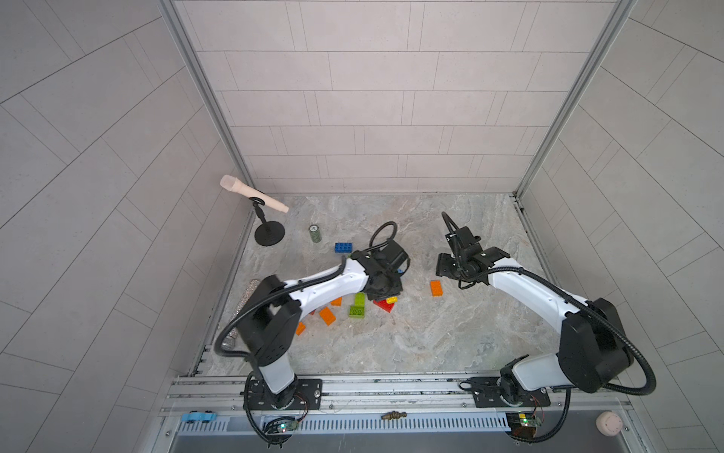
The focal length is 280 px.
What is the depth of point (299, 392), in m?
0.728
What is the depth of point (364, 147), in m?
1.074
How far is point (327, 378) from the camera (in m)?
0.768
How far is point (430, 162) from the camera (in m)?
1.127
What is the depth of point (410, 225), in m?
1.108
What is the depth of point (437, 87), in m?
0.900
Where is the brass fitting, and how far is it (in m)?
(389, 415), 0.697 m
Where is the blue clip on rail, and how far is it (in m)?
(191, 415), 0.676 m
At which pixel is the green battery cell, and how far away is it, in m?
(315, 233), 1.014 m
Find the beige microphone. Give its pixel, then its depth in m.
(230, 181), 0.845 m
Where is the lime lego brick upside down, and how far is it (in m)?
(356, 310), 0.866 m
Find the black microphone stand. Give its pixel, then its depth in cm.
(270, 233), 105.9 cm
